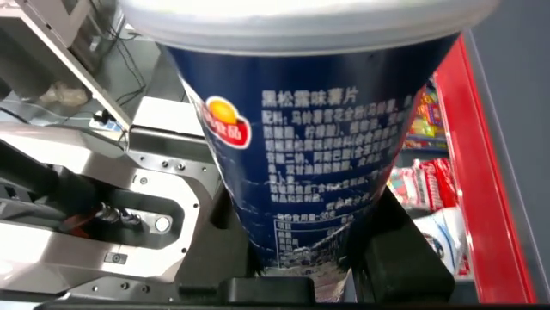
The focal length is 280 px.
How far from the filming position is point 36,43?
1119 mm

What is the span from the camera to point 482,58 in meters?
0.302

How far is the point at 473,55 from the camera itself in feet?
1.003

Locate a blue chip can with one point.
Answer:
[309,130]

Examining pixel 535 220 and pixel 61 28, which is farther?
pixel 61 28

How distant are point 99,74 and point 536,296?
68.33 inches

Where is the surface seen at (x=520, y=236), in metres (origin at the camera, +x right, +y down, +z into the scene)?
(0.198, 0.067, 0.225)

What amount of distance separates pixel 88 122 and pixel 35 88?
23.3 centimetres

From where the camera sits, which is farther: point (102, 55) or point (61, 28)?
point (102, 55)

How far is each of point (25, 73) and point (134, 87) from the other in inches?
16.18

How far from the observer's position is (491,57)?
304 mm

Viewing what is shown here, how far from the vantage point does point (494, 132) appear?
0.872 ft

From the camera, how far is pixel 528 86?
291mm

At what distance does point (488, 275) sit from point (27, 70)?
1559 mm

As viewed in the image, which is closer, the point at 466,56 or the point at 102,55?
the point at 466,56

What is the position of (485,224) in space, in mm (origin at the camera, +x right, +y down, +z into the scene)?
(186, 63, 247)

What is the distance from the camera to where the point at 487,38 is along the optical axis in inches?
12.44

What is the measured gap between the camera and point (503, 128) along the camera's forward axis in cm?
26.5
